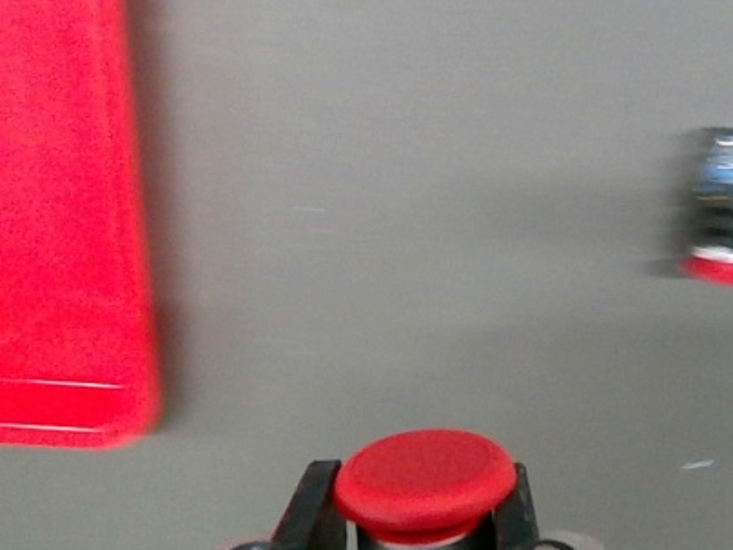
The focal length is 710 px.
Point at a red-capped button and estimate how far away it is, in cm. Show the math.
Pixel: (423, 481)
Endpoints: (334, 498), (514, 475)
Span in pixels = sqrt((514 - 334)^2 + (498 - 475)^2) = 181 px
Physical span ≈ 3.6 cm
Depth = focal length * physical span / span in pixels = 710 * 3.6 / 181 = 14.1 cm
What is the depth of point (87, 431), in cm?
39.8
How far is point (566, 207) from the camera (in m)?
0.377
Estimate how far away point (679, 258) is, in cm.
38.8
